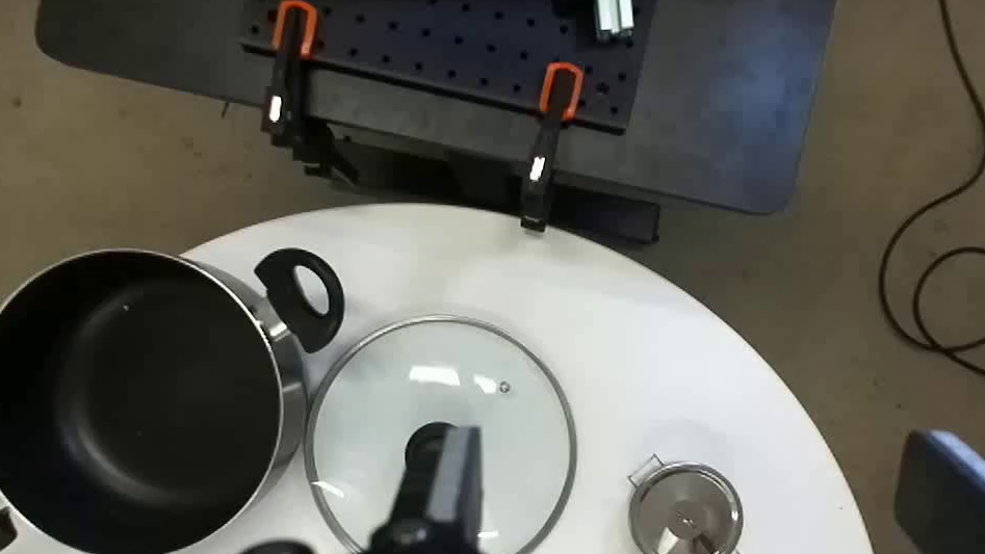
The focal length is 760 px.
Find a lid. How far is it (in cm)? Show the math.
Pixel: (683, 500)
Edge pixels: (629, 518), (742, 518)
Apparent size = 742 − 629 = 113 px
Actual size ≈ 9.5 cm
Depth = focal length × actual size ÷ apparent size = 760 × 9.5 ÷ 113 = 63.9 cm
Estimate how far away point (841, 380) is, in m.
1.454
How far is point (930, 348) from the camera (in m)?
1.454
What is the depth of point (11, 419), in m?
0.624
